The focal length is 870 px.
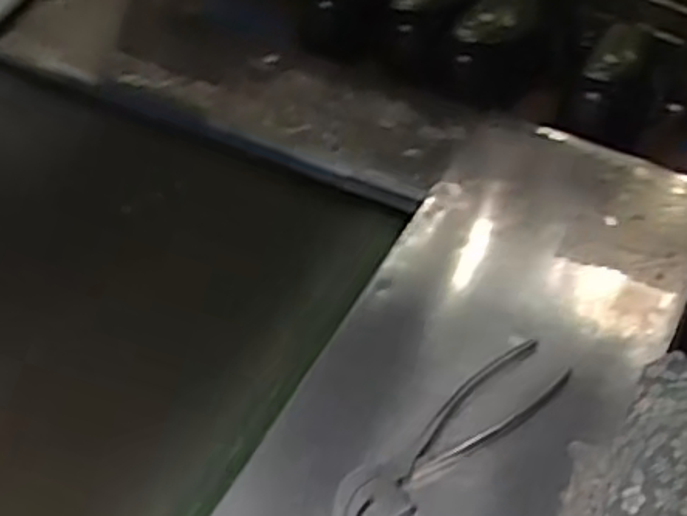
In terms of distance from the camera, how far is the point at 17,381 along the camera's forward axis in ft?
2.58

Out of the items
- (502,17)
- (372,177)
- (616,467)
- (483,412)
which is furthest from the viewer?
(502,17)

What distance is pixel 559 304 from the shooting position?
2.156 feet

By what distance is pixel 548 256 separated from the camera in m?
0.69

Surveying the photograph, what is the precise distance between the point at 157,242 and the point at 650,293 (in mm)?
414

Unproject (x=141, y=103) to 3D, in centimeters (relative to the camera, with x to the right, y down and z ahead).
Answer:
(-17.7, -13.7, 82.9)

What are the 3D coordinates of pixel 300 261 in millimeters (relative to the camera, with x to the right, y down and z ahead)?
(-35, 3, 769)

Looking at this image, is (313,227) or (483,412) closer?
(483,412)

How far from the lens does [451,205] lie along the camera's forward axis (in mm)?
715

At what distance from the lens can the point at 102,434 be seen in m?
0.80

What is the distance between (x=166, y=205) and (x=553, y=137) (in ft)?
1.12

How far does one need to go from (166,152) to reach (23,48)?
0.644ft

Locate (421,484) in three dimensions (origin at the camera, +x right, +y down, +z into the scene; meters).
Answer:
(0.051, 0.148, 0.561)

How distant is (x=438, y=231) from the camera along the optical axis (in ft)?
2.31

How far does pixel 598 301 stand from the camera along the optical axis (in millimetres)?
658

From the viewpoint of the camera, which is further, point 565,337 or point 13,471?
point 13,471

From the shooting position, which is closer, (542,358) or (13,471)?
(542,358)

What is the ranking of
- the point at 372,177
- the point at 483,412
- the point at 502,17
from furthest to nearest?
the point at 502,17, the point at 372,177, the point at 483,412

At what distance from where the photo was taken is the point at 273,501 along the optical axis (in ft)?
1.79

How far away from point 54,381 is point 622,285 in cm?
49.0

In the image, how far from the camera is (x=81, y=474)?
31.53 inches

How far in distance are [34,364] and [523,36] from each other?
54.5cm

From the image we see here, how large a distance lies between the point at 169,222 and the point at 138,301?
73 millimetres
